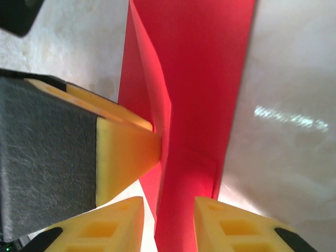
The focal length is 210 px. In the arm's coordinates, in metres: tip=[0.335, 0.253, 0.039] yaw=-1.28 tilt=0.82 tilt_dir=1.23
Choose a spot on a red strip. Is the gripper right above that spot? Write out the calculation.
Red strip: at (194, 78)
Going straight down, the gripper lands at: (200, 192)
Error right in the image ≈ 0.000 m
Error up in the image ≈ 0.062 m
Image right, in the arm's axes = (cos(yaw), sin(yaw)) = (cos(-1.28), sin(-1.28)) = (0.287, -0.958)
Image up, in the arm's axes = (-sin(yaw), cos(yaw)) = (0.958, 0.287)
Move = error right × image right + error up × image up = 0.000 × (0.287, -0.958) + 0.062 × (0.958, 0.287) = (0.059, 0.018) m
Target = tip + move = (0.335, 0.253) + (0.059, 0.018) = (0.394, 0.271) m
Distance to move = √(0.059² + 0.018²) = 0.062 m
Lined up (within 0.02 m)? 0.062 ≥ 0.02, so no
